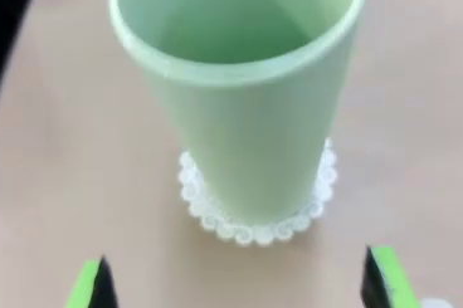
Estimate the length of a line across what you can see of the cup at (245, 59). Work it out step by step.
Physical size ≈ 8.0 cm
Edge pixels: (114, 27), (342, 84)
Apparent size = √((342 - 114)² + (84 - 27)²) = 235 px
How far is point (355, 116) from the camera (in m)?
0.29
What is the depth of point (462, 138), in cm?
27.1
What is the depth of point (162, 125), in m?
0.32
